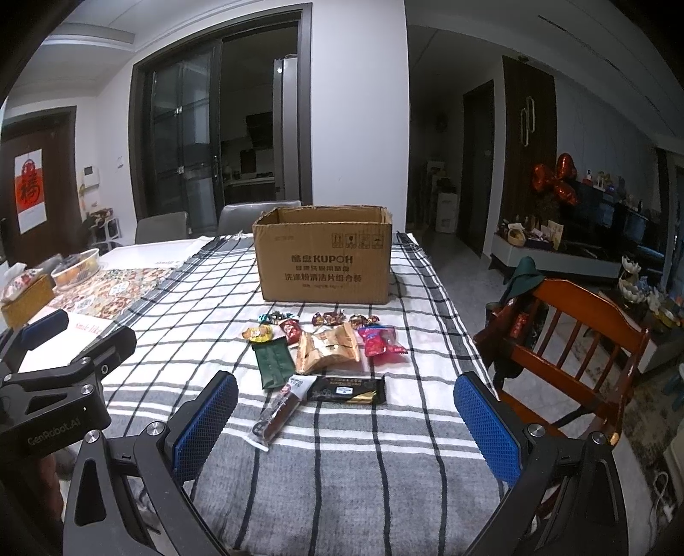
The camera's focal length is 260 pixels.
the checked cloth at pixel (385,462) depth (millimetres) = 218
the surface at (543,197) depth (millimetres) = 1991
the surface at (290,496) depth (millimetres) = 185
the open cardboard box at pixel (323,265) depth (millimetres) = 444
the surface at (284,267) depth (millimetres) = 450
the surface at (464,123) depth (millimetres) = 2861
